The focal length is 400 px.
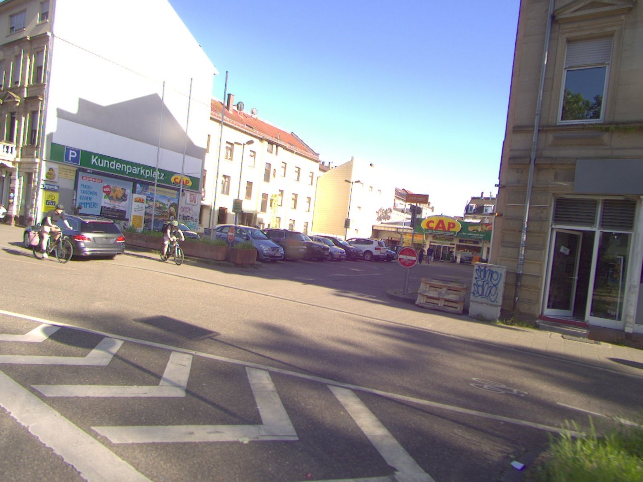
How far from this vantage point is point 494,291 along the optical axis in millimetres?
9931

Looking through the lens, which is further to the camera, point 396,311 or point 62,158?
point 62,158

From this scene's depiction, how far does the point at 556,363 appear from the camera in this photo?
698cm

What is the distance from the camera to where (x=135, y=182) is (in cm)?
2878

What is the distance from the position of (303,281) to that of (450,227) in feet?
138

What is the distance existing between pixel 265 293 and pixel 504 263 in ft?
21.7

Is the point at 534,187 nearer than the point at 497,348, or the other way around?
the point at 497,348

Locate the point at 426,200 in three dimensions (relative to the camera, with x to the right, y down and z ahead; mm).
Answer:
(3400, -1267, 12678)

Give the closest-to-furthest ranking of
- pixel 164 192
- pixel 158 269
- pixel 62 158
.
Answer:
1. pixel 158 269
2. pixel 62 158
3. pixel 164 192

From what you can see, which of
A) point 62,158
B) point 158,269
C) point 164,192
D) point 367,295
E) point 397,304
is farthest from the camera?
point 164,192

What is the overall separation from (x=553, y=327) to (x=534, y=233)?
2.27 meters

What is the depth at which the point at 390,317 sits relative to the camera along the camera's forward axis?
31.7 feet

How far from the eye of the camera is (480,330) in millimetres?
9035

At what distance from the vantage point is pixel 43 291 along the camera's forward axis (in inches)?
318

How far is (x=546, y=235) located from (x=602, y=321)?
2321 millimetres

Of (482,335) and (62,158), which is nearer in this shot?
(482,335)

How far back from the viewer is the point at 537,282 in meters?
9.74

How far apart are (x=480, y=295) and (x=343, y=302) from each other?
145 inches

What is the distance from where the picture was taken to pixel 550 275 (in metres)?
9.90

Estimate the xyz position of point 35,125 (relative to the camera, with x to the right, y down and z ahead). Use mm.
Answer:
(-17634, -6845, 25667)

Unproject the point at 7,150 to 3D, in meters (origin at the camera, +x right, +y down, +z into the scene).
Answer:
(-19.50, -5.40, 25.90)

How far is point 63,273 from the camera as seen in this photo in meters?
10.9

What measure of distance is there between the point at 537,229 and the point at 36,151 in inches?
1093
